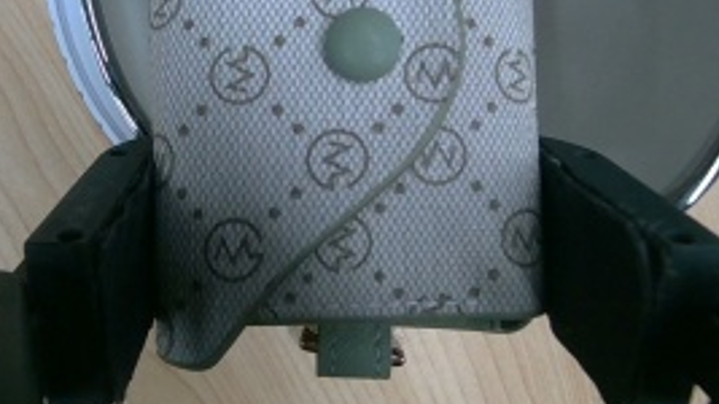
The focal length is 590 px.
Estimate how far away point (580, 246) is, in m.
0.074
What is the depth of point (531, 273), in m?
0.076
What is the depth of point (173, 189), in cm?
7.5
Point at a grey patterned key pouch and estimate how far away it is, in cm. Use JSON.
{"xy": [340, 22], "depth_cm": 7.3}
